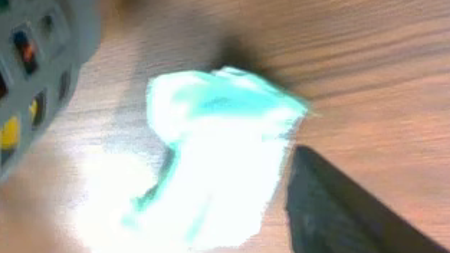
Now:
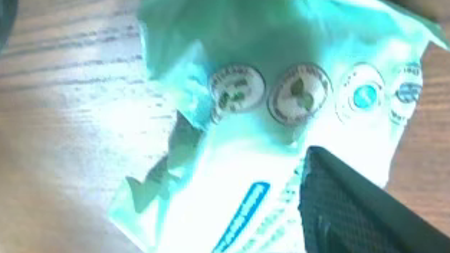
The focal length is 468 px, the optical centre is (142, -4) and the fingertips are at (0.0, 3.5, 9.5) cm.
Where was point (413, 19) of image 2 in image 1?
[292, 99]
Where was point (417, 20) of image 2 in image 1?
[295, 100]
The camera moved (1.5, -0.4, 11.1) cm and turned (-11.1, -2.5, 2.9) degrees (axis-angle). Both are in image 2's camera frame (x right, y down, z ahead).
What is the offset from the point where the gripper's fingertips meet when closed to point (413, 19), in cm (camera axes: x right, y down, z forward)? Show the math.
In image 1: (292, 99)
Lens distortion: small
With the camera's turn undone = (292, 99) rotated by (11.1, 2.5, -2.9) degrees = (314, -1)
Parallax in x = 314 - 413 = -99 px
Pixels from centre = 314 - 142 = 172 px
Depth = (focal length · move right - pixels from centre · move ahead) / parallax = (468 · 1.5 - 172 · 11.1) / (-99) = (702 - 1909.2) / (-99) = -1207.2 / (-99) = 12.2 cm
Right of the camera = (x - centre x) · depth / focal length = (413 - 142) · 12.2 / 468 = 7.1 cm
Down from the camera = (y - centre y) · depth / focal length = (19 - (-4)) · 12.2 / 468 = 0.6 cm
Offset = (right, down, depth) - fingertips = (7.1, 0.6, 12.2) - (0.0, 3.5, 9.5) = (7.1, -2.9, 2.7) cm
If I closed now, would that point be between the fingertips? no
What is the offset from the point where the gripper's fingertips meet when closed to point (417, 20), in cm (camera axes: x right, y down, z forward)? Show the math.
In image 1: (295, 100)
Lens distortion: small
With the camera's turn undone = (295, 100) rotated by (11.1, 2.5, -2.9) degrees = (317, 0)
Parallax in x = 317 - 417 = -100 px
Pixels from centre = 317 - 142 = 175 px
Depth = (focal length · move right - pixels from centre · move ahead) / parallax = (468 · 1.5 - 175 · 11.1) / (-100) = (702 - 1942.5) / (-100) = -1240.5 / (-100) = 12.4 cm
Right of the camera = (x - centre x) · depth / focal length = (417 - 142) · 12.4 / 468 = 7.3 cm
Down from the camera = (y - centre y) · depth / focal length = (20 - (-4)) · 12.4 / 468 = 0.6 cm
Offset = (right, down, depth) - fingertips = (7.3, 0.6, 12.4) - (0.0, 3.5, 9.5) = (7.3, -2.9, 2.9) cm
If I closed now, would that point be between the fingertips? no
